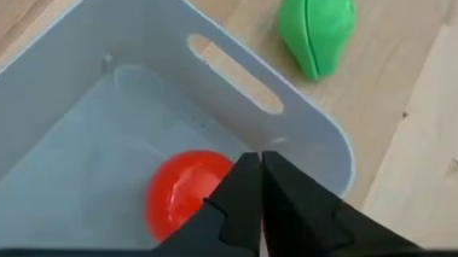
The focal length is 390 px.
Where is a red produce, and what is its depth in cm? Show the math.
Location: (184, 188)
Edges: (149, 224), (210, 151)
Span in pixels = sqrt((210 - 149)^2 + (224 - 151)^2) = 95 px
True span: about 4.5 cm
Distance = focal length * true span / span in pixels = 390 * 4.5 / 95 = 18.5 cm
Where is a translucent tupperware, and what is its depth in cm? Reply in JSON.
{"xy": [134, 15], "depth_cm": 18.2}
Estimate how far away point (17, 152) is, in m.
0.196
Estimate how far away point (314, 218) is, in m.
0.067
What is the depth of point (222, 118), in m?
0.224
